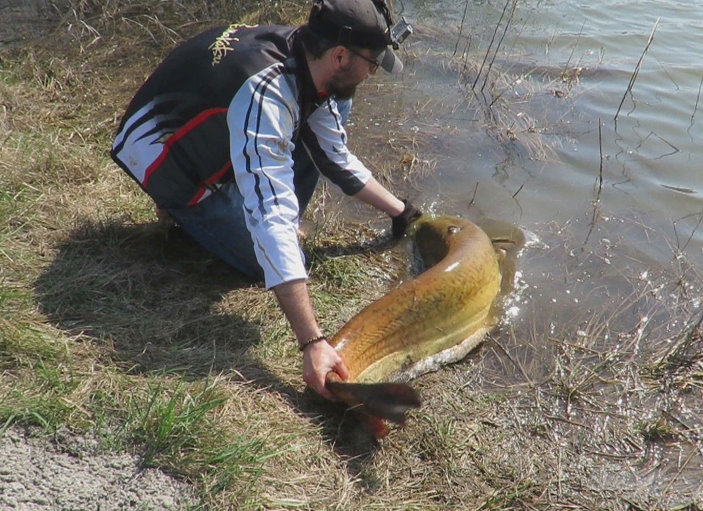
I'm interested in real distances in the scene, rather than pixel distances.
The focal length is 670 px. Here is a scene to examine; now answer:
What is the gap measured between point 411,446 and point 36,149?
3.14 metres

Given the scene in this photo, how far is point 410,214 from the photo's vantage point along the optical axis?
178 inches

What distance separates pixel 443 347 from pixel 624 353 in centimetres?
103

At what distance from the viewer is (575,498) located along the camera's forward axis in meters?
2.83

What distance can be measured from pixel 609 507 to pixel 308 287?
1.89 m

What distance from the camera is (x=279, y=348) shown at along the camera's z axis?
3.28 metres

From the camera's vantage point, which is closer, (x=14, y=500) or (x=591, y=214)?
(x=14, y=500)

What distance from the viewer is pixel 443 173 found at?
5.38 metres

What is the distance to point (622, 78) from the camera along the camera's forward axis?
7.08m

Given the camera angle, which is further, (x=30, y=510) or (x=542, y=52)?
(x=542, y=52)

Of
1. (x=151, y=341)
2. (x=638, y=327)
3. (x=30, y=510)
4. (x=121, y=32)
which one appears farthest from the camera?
(x=121, y=32)

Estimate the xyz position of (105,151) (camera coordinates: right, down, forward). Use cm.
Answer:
(-174, -74, 477)

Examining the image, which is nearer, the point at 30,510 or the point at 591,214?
the point at 30,510

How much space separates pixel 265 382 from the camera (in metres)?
3.00

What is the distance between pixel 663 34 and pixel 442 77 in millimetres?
3115

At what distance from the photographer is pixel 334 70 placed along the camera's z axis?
10.3 feet

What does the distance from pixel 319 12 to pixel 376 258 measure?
1749 mm

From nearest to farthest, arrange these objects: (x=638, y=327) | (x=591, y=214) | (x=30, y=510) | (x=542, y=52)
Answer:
(x=30, y=510) < (x=638, y=327) < (x=591, y=214) < (x=542, y=52)

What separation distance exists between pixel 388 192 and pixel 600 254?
4.95ft

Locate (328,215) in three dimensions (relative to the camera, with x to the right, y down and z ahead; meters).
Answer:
(-0.15, -0.27, 4.55)

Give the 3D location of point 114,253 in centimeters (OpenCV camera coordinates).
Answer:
(-130, -1, 371)

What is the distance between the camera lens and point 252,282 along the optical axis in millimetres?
3781

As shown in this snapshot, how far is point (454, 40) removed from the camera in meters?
7.94
